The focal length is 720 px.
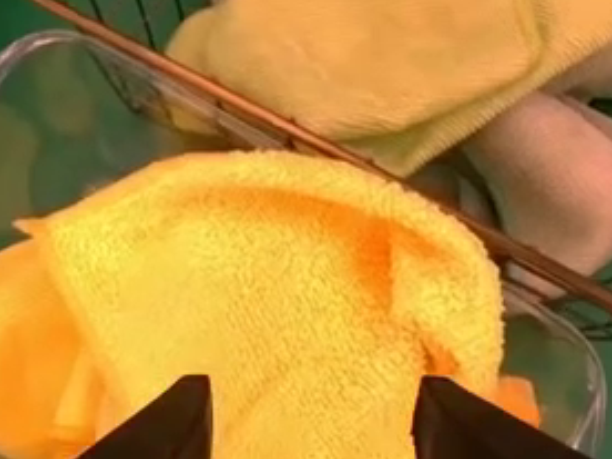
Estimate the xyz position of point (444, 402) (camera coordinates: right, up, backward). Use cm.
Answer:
(1.8, -2.3, -9.5)

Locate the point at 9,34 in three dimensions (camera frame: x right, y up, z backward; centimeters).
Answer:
(-15.3, 10.0, -36.2)

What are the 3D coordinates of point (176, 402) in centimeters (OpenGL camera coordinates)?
(-1.7, -2.2, -9.1)

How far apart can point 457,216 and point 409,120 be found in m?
0.04

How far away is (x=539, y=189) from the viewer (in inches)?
11.27

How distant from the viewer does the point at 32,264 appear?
9.79 inches

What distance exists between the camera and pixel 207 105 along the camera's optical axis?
0.827 ft

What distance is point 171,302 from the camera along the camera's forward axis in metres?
0.20

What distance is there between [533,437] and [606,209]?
0.22 metres

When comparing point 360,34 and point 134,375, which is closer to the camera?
point 134,375

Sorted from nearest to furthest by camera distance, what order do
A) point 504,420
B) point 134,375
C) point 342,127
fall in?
point 504,420 → point 134,375 → point 342,127

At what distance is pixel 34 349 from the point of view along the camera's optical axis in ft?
0.81

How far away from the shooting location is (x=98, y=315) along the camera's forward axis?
208 millimetres

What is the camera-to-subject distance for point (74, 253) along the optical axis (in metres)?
0.21

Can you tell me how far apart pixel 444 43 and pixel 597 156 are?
2.95 inches

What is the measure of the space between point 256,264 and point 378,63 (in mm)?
86

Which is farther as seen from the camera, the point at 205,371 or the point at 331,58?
the point at 331,58

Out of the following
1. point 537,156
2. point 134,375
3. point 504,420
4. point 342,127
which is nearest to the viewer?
point 504,420

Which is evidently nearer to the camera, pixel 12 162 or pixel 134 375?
pixel 134 375

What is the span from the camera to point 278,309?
211 mm

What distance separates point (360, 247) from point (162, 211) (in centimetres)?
6.3

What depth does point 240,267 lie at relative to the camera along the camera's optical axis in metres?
0.21

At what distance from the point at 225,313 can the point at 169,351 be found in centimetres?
1.9
